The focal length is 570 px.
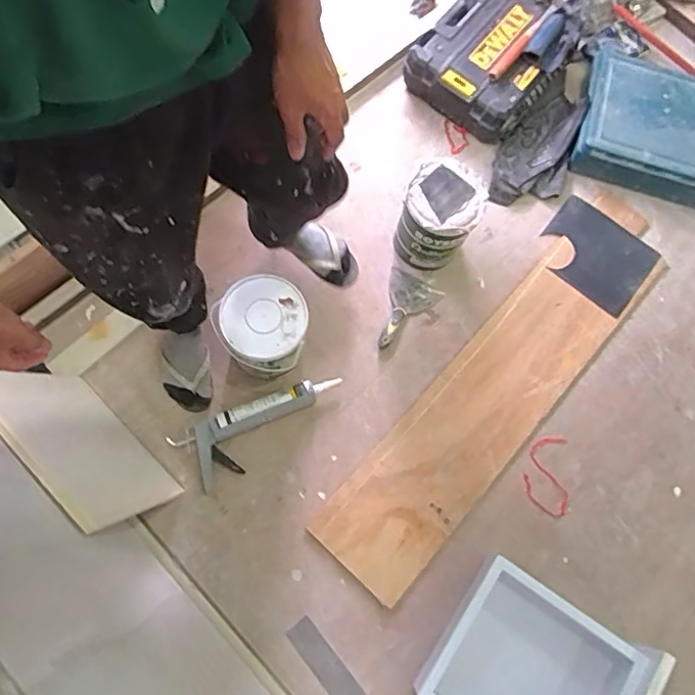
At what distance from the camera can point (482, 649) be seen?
1.09m

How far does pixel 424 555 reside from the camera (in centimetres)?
119.3

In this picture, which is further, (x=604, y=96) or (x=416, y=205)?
(x=604, y=96)

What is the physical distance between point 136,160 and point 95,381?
2.587 ft

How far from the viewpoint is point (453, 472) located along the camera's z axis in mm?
1238

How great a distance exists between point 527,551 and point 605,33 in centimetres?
139.8

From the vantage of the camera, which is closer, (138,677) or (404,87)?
(138,677)

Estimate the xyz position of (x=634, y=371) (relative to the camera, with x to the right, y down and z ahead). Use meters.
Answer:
(0.670, 0.056, 1.339)

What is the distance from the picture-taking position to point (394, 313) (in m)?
1.35

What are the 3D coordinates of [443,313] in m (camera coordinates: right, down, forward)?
(0.229, -0.082, 1.369)

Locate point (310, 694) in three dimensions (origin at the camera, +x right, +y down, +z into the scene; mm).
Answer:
(-72, 664, 1097)

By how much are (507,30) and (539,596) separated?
134.2cm

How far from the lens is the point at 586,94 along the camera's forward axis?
1466 millimetres

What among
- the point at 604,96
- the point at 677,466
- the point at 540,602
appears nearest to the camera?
the point at 540,602

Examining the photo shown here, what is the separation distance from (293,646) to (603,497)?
72.6cm

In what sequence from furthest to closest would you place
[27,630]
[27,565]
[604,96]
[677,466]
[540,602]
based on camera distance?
1. [604,96]
2. [677,466]
3. [540,602]
4. [27,565]
5. [27,630]

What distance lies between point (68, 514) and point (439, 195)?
90.5 centimetres

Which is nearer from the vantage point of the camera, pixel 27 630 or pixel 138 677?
pixel 27 630

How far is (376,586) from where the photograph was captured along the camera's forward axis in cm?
116.7

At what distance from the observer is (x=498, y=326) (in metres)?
1.37

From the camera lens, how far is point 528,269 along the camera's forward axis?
1.41 m

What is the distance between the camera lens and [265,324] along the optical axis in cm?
110.8

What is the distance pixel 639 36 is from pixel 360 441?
134.0cm
